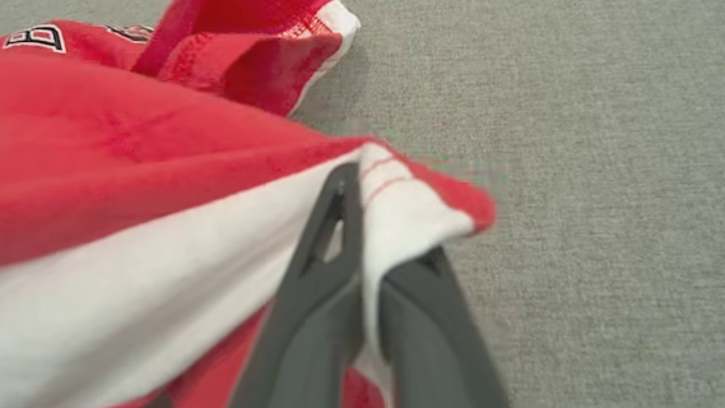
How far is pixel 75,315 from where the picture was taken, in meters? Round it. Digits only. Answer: 0.12
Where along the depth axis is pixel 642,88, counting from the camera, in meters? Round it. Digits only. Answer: 0.22
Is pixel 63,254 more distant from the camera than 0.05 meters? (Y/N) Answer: Y.
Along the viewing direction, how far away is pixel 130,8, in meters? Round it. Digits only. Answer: 0.29
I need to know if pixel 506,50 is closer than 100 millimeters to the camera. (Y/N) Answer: N.
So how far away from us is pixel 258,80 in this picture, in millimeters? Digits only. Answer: 195
